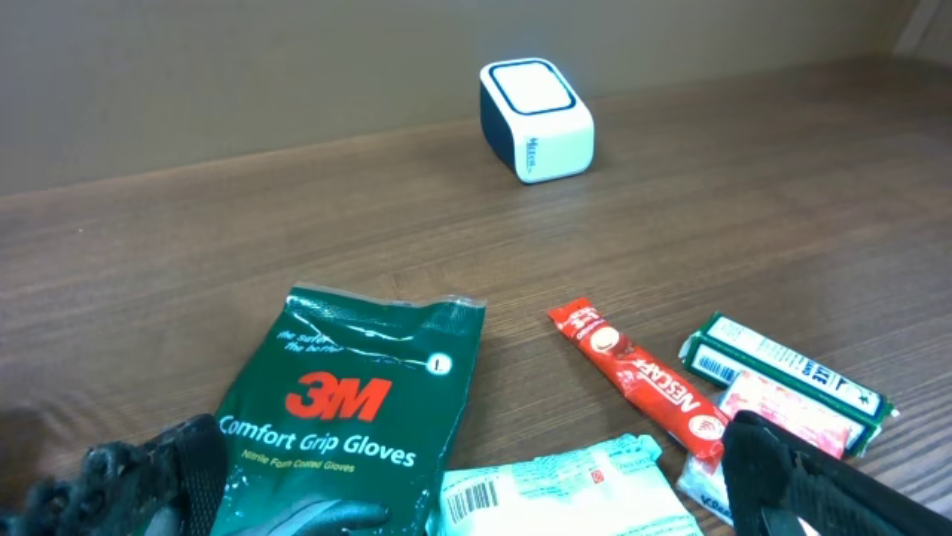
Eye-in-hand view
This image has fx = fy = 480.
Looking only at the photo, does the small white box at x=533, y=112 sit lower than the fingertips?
No
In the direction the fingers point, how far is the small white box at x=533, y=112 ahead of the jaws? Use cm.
~42 cm
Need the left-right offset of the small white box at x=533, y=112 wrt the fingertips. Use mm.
Right by 53 mm
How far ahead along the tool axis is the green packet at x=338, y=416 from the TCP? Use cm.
~12 cm
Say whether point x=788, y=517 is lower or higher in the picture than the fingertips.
Lower
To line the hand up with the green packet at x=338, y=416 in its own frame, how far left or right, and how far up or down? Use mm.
Left by 73 mm, down by 108 mm
